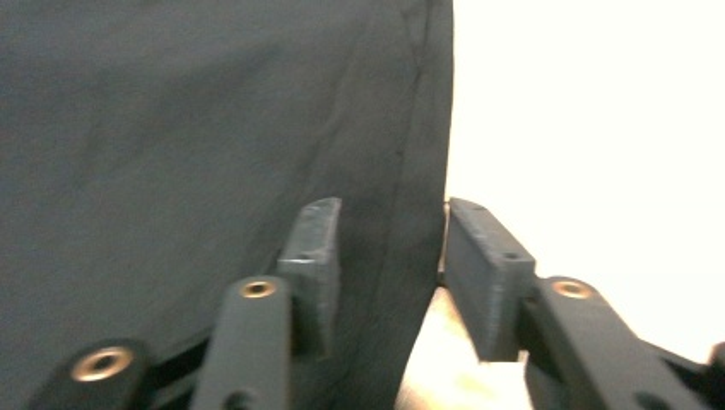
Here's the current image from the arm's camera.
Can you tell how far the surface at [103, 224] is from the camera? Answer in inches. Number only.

4.5

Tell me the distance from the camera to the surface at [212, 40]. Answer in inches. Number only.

6.3

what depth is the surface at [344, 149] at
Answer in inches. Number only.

4.9

